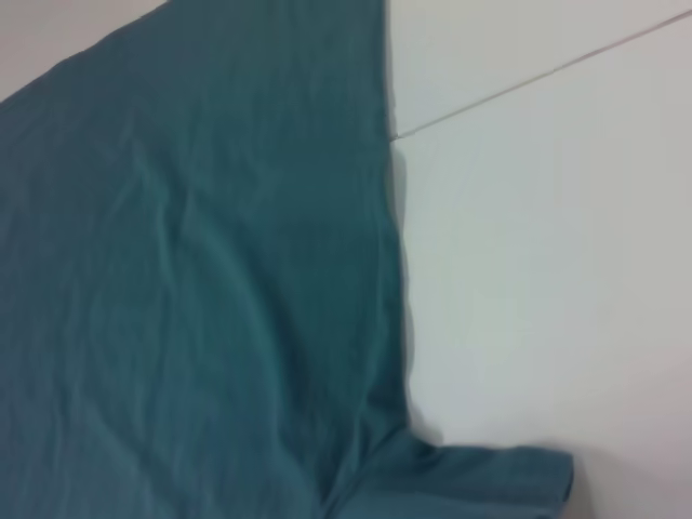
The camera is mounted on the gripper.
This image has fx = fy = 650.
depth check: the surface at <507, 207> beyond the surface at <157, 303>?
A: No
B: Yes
A
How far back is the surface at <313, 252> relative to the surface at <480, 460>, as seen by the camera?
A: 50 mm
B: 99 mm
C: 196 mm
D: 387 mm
B
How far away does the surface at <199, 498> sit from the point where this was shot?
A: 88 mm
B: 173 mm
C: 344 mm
C
